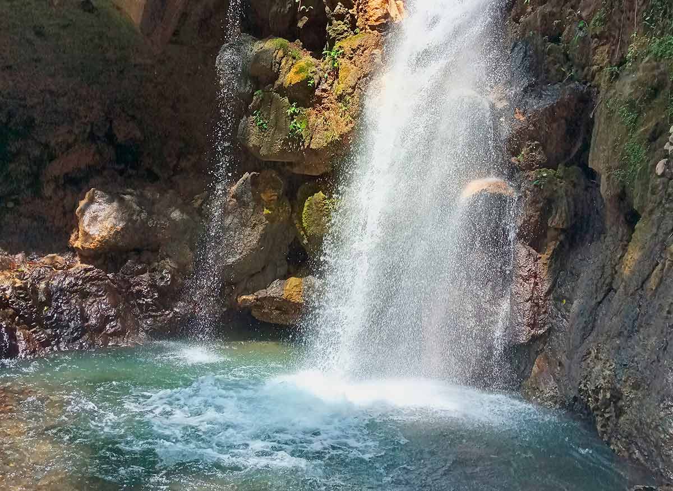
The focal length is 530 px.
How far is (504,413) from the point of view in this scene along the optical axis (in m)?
6.11

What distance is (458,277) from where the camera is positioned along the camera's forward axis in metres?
7.38

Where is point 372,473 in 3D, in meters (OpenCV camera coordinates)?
(0.32, 2.02, 4.71)

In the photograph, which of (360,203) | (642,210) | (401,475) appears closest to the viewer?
(401,475)

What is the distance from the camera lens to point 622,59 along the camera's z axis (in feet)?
21.3

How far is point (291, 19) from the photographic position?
29.7ft

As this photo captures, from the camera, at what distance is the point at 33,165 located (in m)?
9.60

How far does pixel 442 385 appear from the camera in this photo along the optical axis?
7148 millimetres

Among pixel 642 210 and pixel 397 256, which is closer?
pixel 642 210

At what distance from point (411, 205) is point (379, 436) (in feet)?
11.8

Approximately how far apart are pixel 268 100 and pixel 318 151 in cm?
131

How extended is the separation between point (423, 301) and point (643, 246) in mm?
2934

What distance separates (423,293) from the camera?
25.0 feet

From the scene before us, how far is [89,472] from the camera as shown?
445 cm

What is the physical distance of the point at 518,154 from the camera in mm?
7250

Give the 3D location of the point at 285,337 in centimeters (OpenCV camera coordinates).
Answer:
(-93, 166, 964)

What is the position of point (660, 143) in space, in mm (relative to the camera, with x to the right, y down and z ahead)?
(3446, -1089, 5656)

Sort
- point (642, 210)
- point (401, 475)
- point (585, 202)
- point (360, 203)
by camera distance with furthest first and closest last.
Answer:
point (360, 203) > point (585, 202) > point (642, 210) > point (401, 475)

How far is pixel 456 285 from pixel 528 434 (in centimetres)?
232

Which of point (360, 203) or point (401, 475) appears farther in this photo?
point (360, 203)

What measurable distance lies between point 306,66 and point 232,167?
248 cm

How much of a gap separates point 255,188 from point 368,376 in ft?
12.8

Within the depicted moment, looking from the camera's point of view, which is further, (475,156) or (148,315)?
(148,315)
